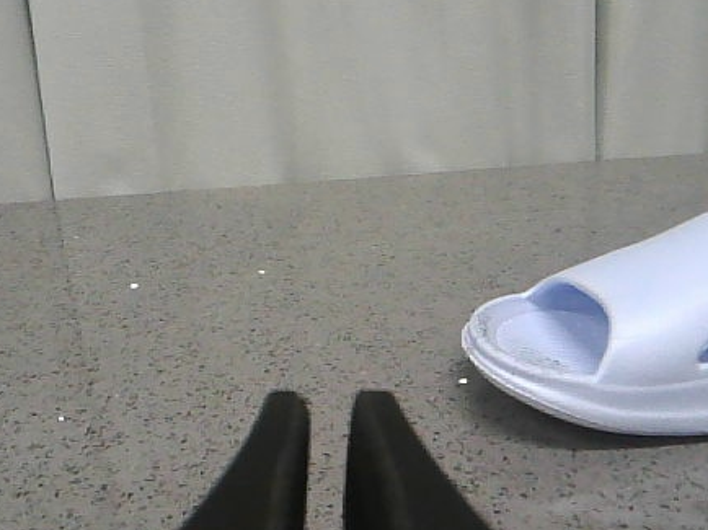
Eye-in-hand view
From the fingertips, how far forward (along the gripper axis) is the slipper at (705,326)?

Around 15.9 cm forward.

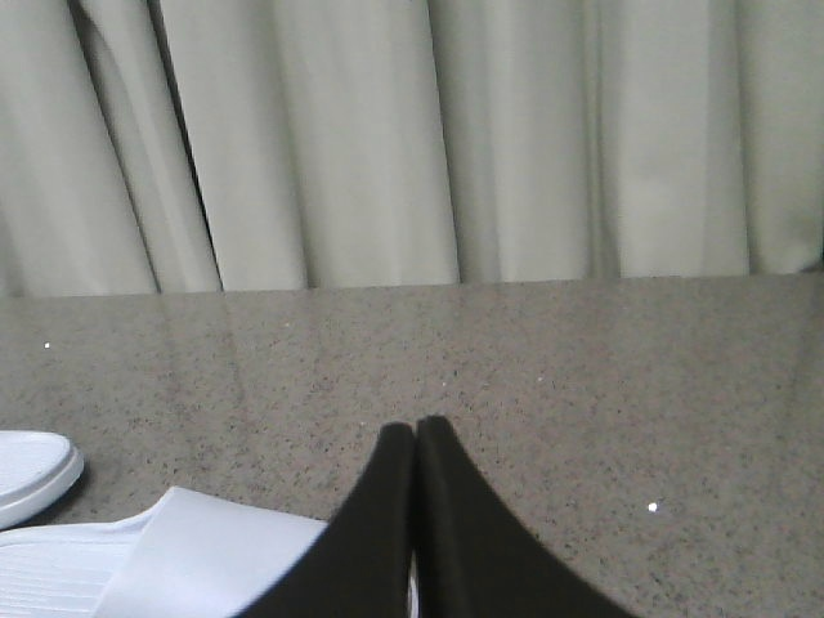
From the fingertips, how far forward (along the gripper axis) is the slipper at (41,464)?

Around 23.1 cm forward.

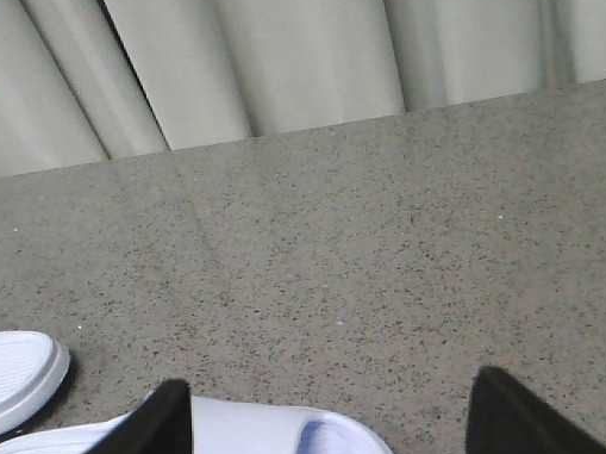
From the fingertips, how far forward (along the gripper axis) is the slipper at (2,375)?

Around 23.1 cm forward.

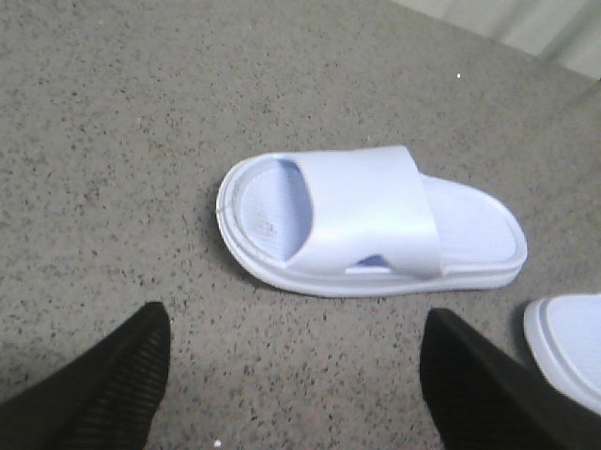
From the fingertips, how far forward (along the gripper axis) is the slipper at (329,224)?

Around 14.3 cm forward.

